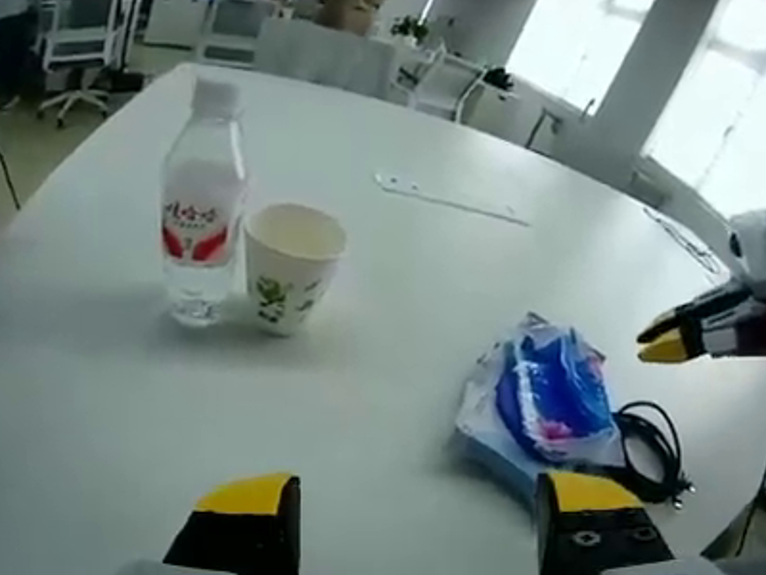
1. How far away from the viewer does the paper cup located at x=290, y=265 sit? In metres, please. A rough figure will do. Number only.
0.25
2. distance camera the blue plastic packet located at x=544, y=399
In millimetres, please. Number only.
325
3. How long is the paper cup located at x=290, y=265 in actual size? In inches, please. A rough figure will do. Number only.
4
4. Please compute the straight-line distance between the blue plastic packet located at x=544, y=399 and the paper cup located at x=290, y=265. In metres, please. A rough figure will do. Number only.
0.23
